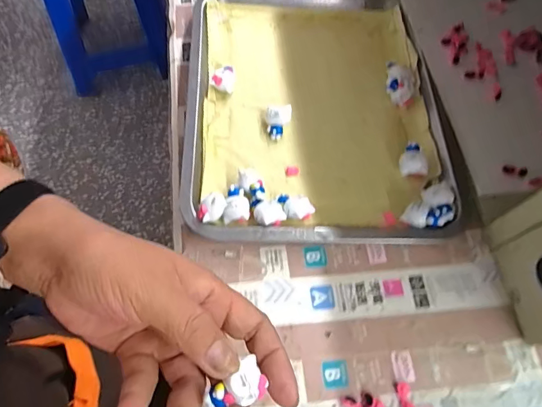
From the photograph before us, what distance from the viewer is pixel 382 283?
376mm

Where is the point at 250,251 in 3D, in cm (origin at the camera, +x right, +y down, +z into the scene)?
(-1.9, 4.3, 38.1)

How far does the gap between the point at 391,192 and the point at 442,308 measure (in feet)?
0.363

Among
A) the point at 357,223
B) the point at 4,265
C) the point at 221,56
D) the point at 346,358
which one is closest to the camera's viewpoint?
the point at 4,265

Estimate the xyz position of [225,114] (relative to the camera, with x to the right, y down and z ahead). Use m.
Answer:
(-0.048, -0.094, 0.435)

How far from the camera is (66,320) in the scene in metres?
0.245

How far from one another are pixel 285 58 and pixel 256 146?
0.118m

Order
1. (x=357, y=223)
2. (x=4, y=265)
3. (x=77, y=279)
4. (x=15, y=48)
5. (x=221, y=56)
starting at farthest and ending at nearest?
(x=15, y=48), (x=221, y=56), (x=357, y=223), (x=4, y=265), (x=77, y=279)

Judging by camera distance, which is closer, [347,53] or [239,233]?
[239,233]

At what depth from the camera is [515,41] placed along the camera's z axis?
0.495 m

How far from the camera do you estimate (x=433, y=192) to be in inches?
15.63

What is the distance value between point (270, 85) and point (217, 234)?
186 millimetres

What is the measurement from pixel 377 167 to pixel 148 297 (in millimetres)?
279

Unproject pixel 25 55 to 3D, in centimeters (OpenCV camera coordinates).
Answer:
(-82.8, -49.8, 132.5)

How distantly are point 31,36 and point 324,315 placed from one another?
1.536 metres

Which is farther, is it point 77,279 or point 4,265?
point 4,265

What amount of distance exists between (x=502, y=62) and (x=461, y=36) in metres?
0.056

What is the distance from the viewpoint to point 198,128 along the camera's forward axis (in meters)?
0.411

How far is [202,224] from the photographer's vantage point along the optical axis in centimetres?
36.1

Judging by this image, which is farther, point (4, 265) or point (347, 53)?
point (347, 53)

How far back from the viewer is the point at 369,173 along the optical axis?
420 millimetres

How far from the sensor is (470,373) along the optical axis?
0.355 m

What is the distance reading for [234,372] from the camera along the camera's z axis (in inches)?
9.06
